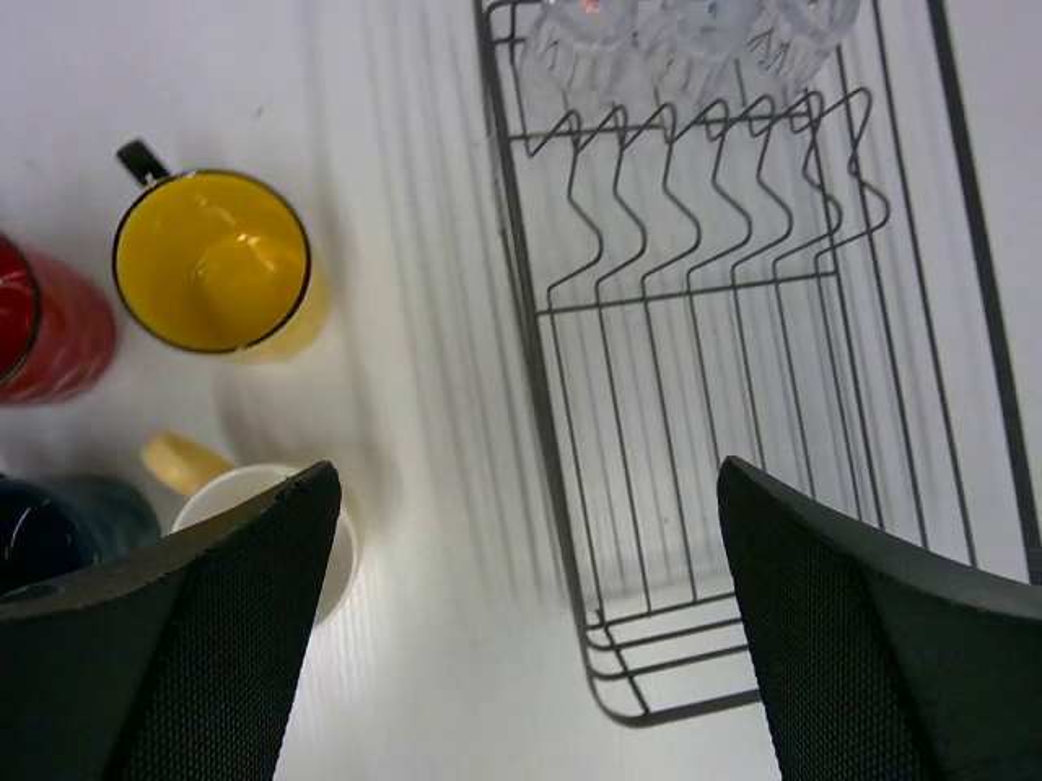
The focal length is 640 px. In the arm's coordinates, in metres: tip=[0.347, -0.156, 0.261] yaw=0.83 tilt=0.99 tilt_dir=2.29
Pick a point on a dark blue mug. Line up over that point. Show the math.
Dark blue mug: at (62, 524)
Spot straight below the gripper: (458, 463)
Gap right in the image ~ -0.195 m
Gap up in the image ~ -0.029 m
Image right, in the arm's axes = (cos(yaw), sin(yaw)) = (cos(0.83), sin(0.83)) = (0.675, 0.738)
Image up, in the arm's axes = (-sin(yaw), cos(yaw)) = (-0.738, 0.675)
Move = gap right * image right + gap up * image up = -0.195 * (0.675, 0.738) + (-0.029) * (-0.738, 0.675) = (-0.110, -0.163) m
Goal = tip + move = (0.347, -0.156) + (-0.110, -0.163) = (0.237, -0.319) m
Distance to move = sqrt((-0.110)**2 + (-0.163)**2) = 0.197 m
Lined up before the move (within 0.02 m)? 0.197 >= 0.02, so no
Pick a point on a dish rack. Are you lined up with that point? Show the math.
Dish rack: at (722, 277)
Spot straight below the gripper: (458, 463)
Gap right in the image ~ 0.172 m
Gap up in the image ~ 0.122 m
Image right, in the arm's axes = (cos(yaw), sin(yaw)) = (cos(0.83), sin(0.83)) = (0.675, 0.738)
Image up, in the arm's axes = (-sin(yaw), cos(yaw)) = (-0.738, 0.675)
Move = gap right * image right + gap up * image up = 0.172 * (0.675, 0.738) + 0.122 * (-0.738, 0.675) = (0.026, 0.209) m
Goal = tip + move = (0.347, -0.156) + (0.026, 0.209) = (0.373, 0.053) m
Distance to move = sqrt(0.026**2 + 0.209**2) = 0.211 m
Lined up (within 0.02 m)? 0.211 >= 0.02, so no
